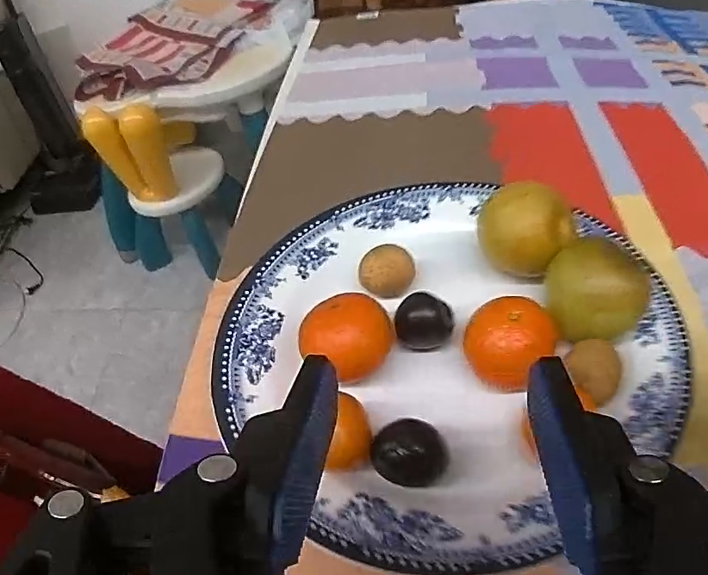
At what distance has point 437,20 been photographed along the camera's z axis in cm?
53.0

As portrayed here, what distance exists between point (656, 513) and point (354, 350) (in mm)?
157

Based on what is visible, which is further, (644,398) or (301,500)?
(644,398)

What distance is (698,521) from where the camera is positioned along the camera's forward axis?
5.7 centimetres

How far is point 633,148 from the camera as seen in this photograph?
1.070ft

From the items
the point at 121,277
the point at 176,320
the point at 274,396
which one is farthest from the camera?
the point at 121,277

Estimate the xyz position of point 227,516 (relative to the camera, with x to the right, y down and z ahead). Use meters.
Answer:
(-0.020, 0.035, 0.074)

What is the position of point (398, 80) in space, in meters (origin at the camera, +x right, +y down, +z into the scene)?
(0.036, -0.179, 0.435)

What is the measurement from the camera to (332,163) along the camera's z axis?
0.358 meters

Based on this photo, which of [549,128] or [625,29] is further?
[625,29]

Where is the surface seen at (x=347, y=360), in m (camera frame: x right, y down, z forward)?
(-0.003, 0.029, 0.213)

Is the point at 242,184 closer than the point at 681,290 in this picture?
No

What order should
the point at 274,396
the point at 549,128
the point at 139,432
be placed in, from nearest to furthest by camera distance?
1. the point at 274,396
2. the point at 549,128
3. the point at 139,432

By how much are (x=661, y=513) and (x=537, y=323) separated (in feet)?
0.481

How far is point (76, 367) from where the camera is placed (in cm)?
121.1

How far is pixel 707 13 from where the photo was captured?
50.8 centimetres

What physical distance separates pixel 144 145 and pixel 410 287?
38.45 inches

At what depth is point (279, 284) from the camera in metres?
0.270

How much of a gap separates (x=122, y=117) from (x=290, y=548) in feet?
3.723

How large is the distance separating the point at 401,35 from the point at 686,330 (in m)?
0.427

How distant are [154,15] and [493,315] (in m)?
1.465

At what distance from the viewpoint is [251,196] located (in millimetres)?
343

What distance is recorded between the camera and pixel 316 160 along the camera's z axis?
364 millimetres
